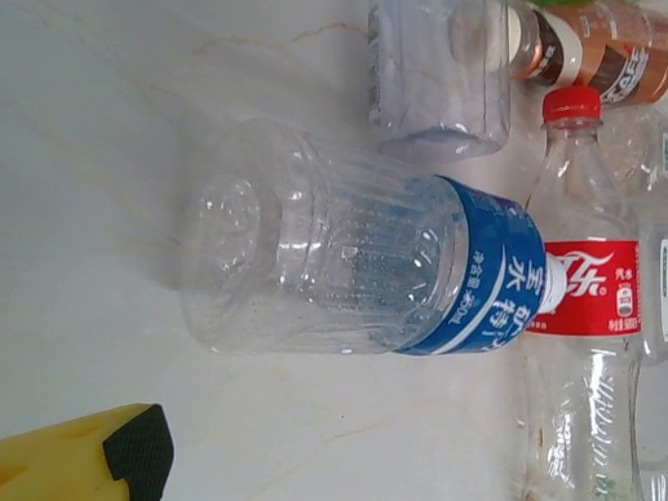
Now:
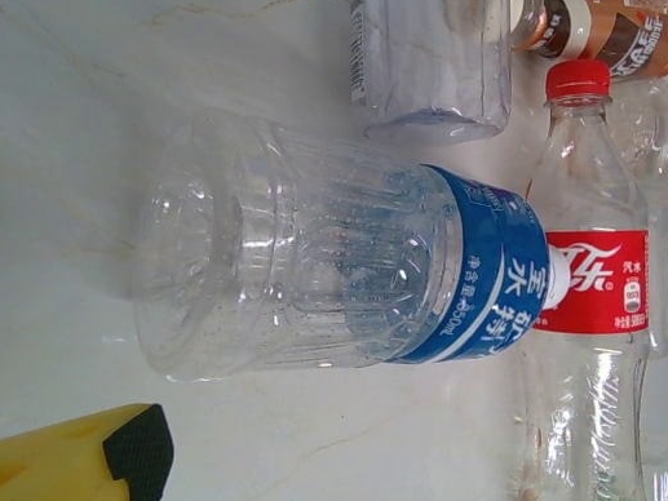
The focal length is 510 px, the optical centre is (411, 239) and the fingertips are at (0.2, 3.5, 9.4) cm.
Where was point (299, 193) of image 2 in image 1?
[332, 189]
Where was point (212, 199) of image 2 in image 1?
[255, 197]
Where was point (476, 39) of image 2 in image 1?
[478, 67]
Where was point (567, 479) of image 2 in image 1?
[568, 482]
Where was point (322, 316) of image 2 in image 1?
[347, 299]
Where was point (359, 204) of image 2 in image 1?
[380, 201]
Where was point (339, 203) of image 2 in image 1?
[364, 199]
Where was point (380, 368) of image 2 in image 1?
[393, 360]
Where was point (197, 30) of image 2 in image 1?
[238, 58]
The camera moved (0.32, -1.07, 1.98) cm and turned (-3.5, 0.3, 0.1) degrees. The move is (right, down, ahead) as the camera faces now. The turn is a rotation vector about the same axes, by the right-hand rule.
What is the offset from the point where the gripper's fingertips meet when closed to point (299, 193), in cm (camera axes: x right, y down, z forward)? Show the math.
Match in image 1: (332, 189)
Lens distortion: small
Without the rotation = (332, 189) rotated by (3.5, -0.3, -0.1) degrees = (329, 157)
Disparity in y = 157 − 193 = -36 px
Pixels from centre = 157 − 239 = -82 px
Depth = (focal length × move down − pixels from centre × move ahead) ÷ disparity = (510 × (-1.07) − (-82) × 1.98) ÷ (-36) = (-545.7 − (-162.36)) ÷ (-36) = -383.34 ÷ (-36) = 10.6 cm
Right of the camera = (x − centre x) × depth ÷ focal length = (299 − 411) × 10.6 ÷ 510 = -2.3 cm
Down from the camera = (y − centre y) × depth ÷ focal length = (193 − 239) × 10.6 ÷ 510 = -1.0 cm
From the fingertips = (right, down, depth) − fingertips = (-2.3, -1.0, 10.6) − (0.2, 3.5, 9.4) = (-2.5, -4.5, 1.2) cm
Between the fingers? no
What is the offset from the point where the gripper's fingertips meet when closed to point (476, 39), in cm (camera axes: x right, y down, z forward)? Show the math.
Match in image 1: (478, 67)
Lens distortion: small
Without the rotation = (478, 67) rotated by (3.5, -0.3, -0.1) degrees = (476, 32)
Disparity in y = 32 − 39 = -7 px, too small to triangulate
Depth by eye ≈ 17.1 cm
Right of the camera = (x − centre x) × depth ÷ focal length = (476 − 411) × 17.1 ÷ 510 = 2.2 cm
Down from the camera = (y − centre y) × depth ÷ focal length = (39 − 239) × 17.1 ÷ 510 = -6.7 cm
From the fingertips = (right, down, depth) − fingertips = (2.2, -6.7, 17.1) − (0.2, 3.5, 9.4) = (2.0, -10.2, 7.7) cm
Between the fingers? no
